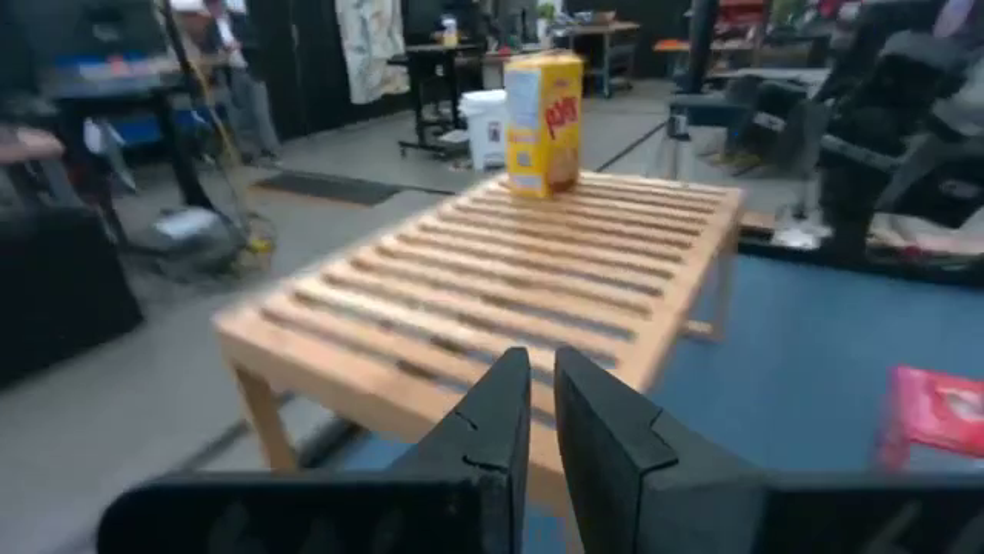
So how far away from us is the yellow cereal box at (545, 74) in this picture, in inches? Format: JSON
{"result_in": 16.9}
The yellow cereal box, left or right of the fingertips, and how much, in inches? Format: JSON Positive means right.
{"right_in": 1.2}
